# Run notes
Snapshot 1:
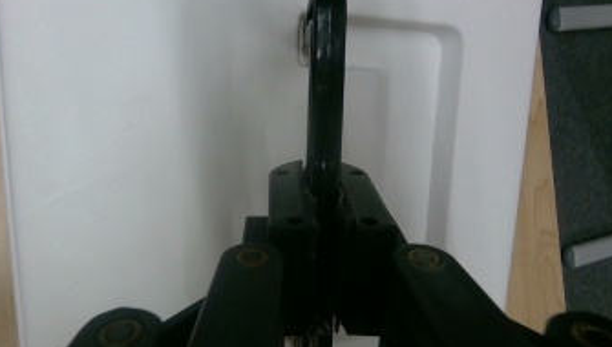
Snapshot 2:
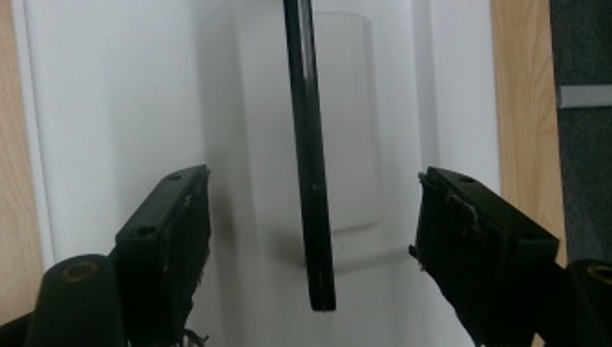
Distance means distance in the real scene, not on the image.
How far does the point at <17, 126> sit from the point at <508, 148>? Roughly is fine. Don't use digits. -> Fifteen inches
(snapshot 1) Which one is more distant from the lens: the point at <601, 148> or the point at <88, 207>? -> The point at <601, 148>
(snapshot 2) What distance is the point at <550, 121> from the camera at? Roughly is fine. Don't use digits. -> Sixteen inches
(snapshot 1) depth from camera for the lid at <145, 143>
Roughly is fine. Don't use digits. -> Seven inches
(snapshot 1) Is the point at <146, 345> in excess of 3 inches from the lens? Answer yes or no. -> No
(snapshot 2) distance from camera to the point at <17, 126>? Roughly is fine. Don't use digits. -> Nine inches
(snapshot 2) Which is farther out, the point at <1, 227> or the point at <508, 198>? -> The point at <508, 198>
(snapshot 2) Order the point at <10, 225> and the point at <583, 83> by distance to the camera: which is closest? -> The point at <10, 225>
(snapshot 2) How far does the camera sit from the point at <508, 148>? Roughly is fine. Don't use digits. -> Fifteen inches
